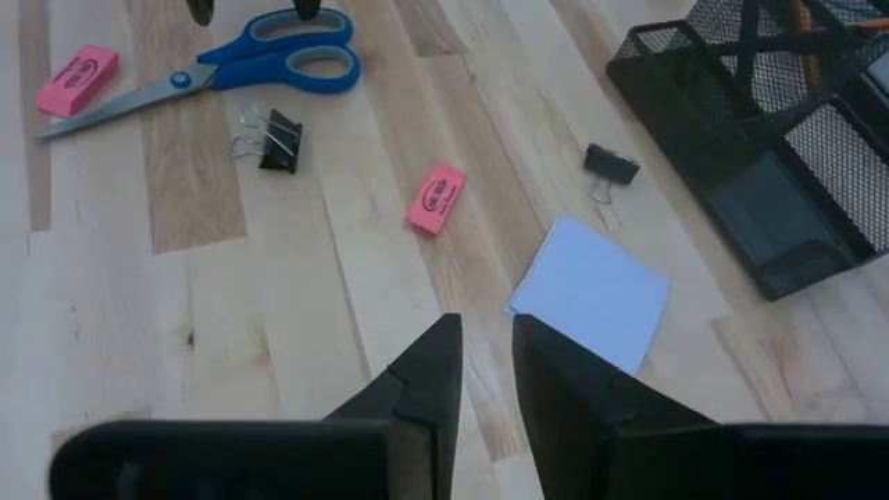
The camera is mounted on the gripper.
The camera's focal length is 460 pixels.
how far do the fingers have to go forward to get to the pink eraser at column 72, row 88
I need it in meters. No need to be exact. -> 0.17
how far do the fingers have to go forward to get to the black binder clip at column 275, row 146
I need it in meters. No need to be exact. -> 0.16
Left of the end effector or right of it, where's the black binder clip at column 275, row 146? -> left
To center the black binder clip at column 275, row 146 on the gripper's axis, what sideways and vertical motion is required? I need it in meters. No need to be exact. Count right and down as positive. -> [-0.11, -0.02]
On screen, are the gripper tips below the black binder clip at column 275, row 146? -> yes
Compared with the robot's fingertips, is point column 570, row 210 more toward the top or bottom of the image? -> top
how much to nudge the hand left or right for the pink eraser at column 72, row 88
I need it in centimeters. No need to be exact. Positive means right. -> -22
